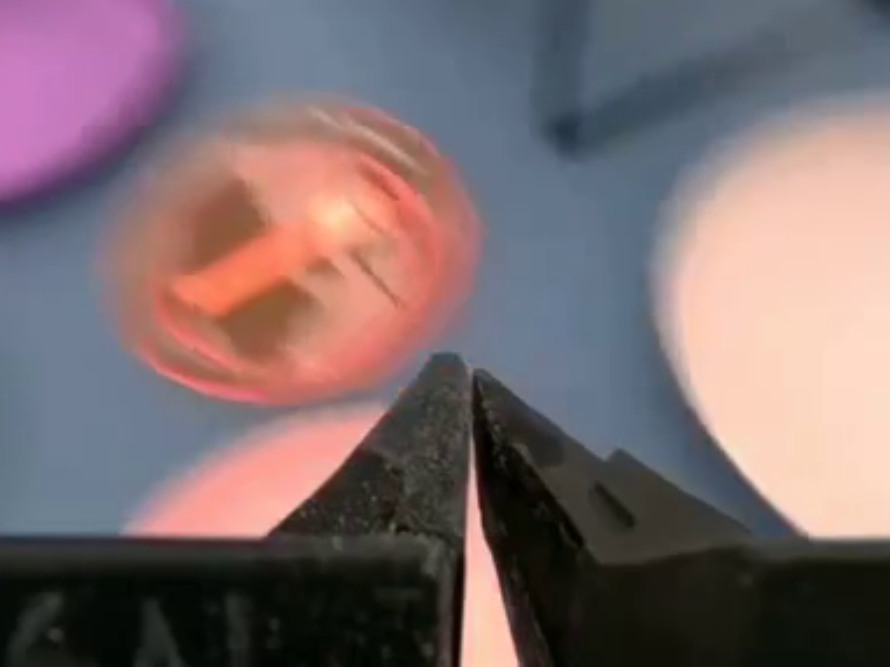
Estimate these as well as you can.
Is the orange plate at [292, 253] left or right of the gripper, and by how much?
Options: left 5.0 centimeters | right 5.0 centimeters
left 5.0 centimeters

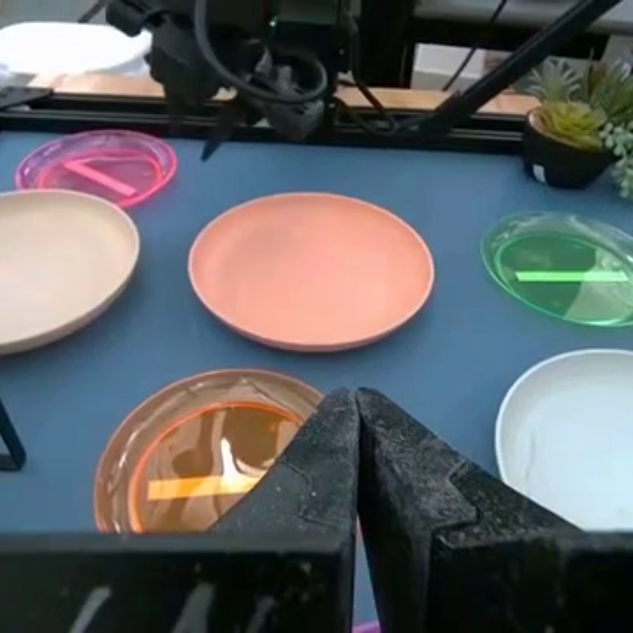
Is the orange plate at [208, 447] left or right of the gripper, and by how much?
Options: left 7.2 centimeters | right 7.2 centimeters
left 7.2 centimeters

